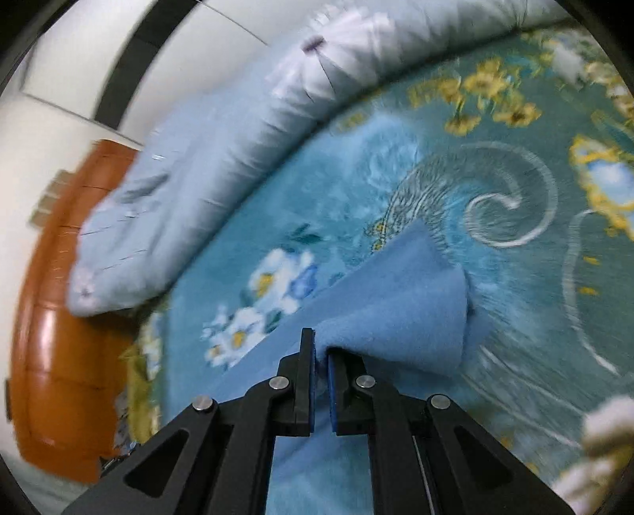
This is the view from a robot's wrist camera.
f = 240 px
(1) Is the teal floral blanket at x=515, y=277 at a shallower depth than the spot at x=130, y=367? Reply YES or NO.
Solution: YES.
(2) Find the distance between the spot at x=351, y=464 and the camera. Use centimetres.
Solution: I'd estimate 11.5 cm.
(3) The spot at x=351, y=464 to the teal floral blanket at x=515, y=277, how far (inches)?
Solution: Somewhere around 5.8 in.
